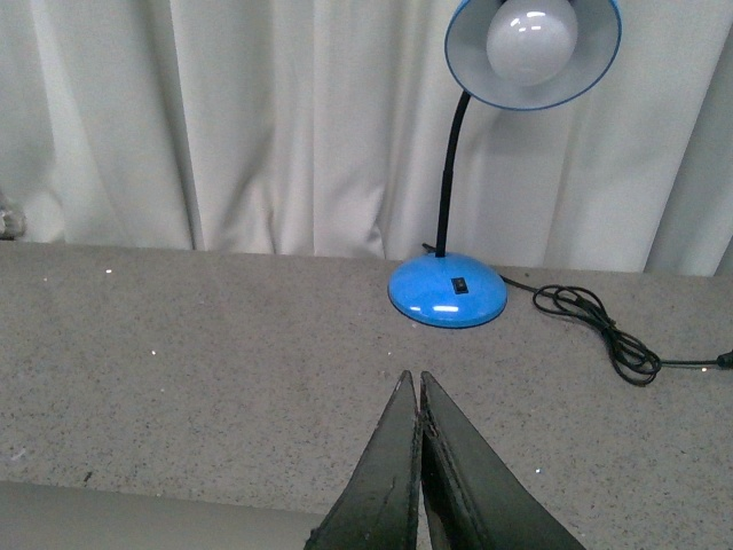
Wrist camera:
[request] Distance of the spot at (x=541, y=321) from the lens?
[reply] Looks like 505 mm.
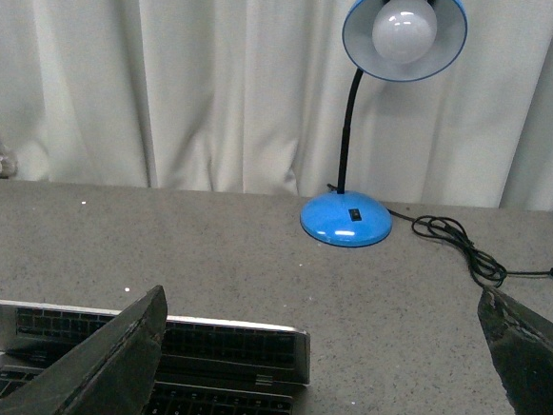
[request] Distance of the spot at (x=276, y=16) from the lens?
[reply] Looks like 524 mm.
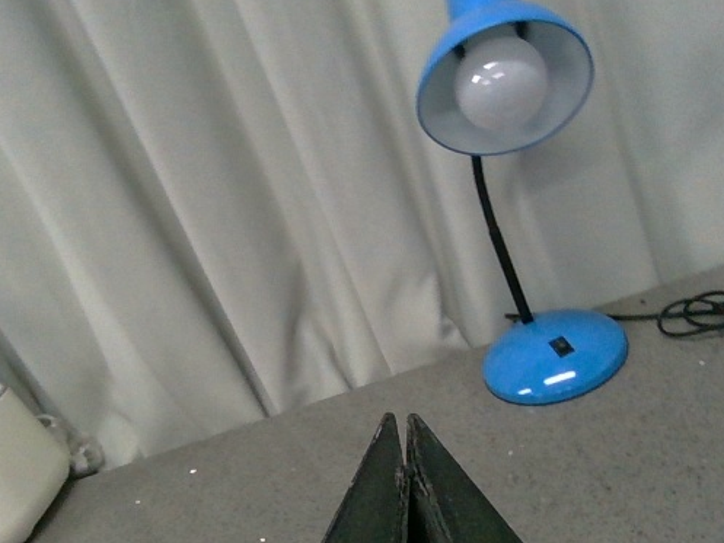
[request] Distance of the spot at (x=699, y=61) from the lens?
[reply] Looks like 544 mm.
